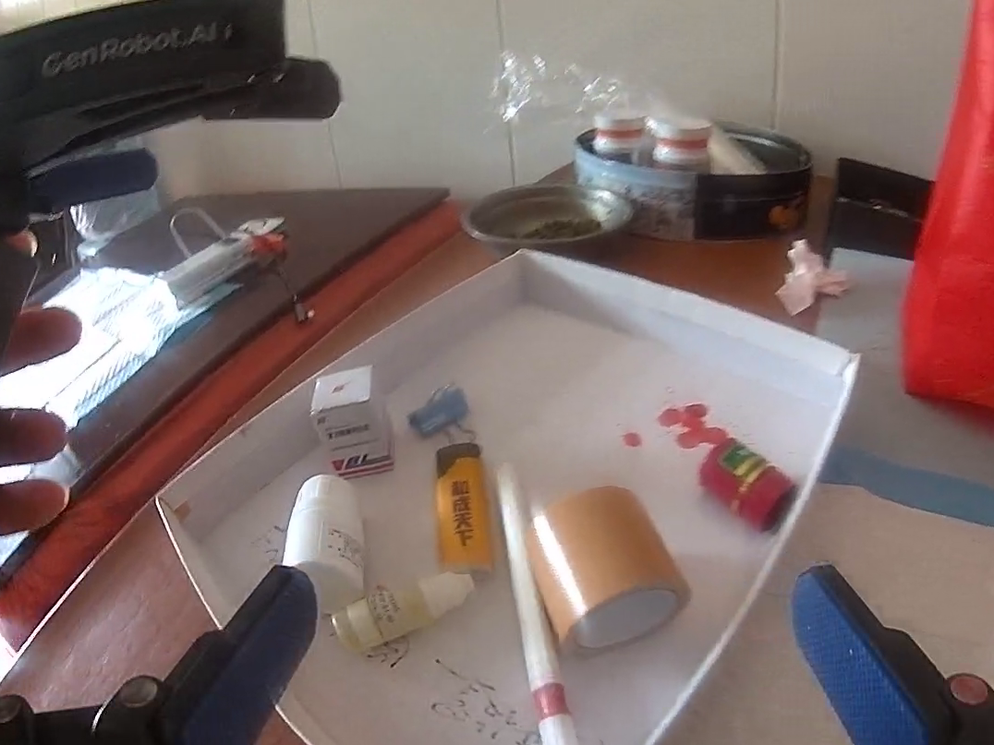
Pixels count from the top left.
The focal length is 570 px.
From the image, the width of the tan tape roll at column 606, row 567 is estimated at 2.0 inches.
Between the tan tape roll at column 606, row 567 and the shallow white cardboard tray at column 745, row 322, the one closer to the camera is the tan tape roll.
